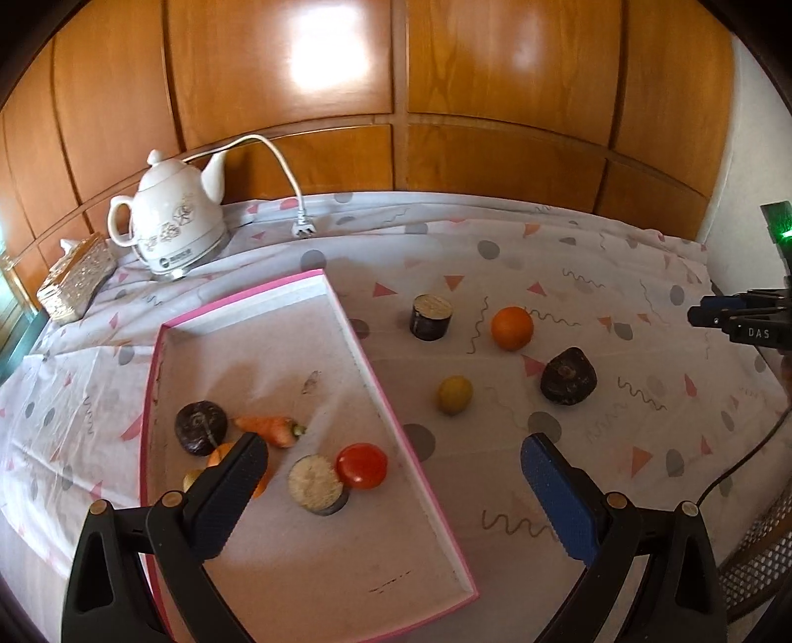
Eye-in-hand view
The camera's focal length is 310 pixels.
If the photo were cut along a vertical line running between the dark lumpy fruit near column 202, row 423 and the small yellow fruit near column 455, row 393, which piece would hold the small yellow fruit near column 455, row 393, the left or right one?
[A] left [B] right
B
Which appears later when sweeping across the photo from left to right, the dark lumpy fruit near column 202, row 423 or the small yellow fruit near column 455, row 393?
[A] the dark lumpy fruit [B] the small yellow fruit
B
